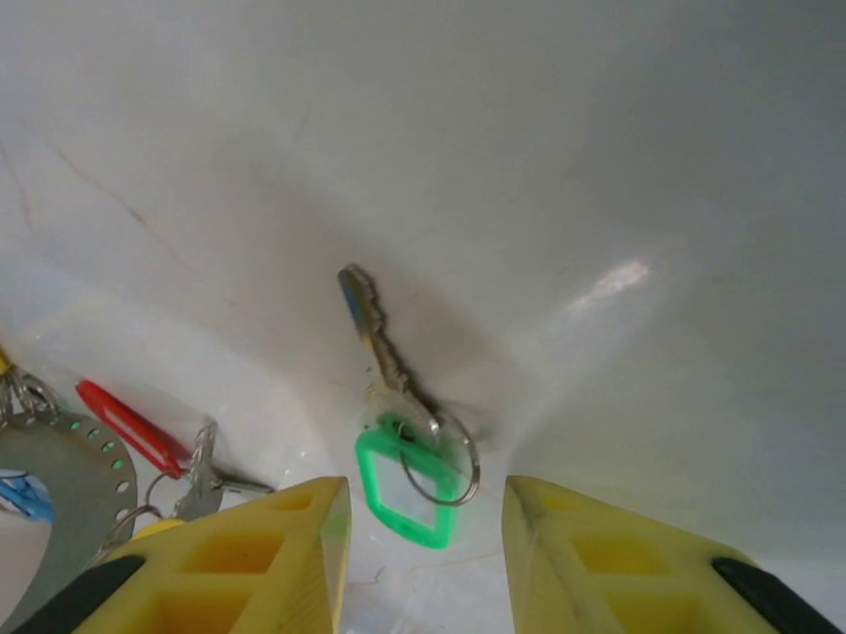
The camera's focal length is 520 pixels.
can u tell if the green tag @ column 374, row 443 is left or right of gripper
Left

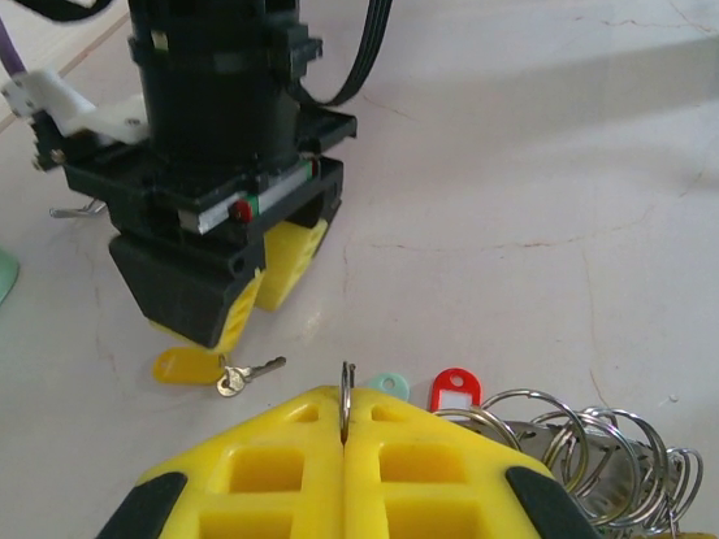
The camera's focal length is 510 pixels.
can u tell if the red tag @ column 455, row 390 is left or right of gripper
Right

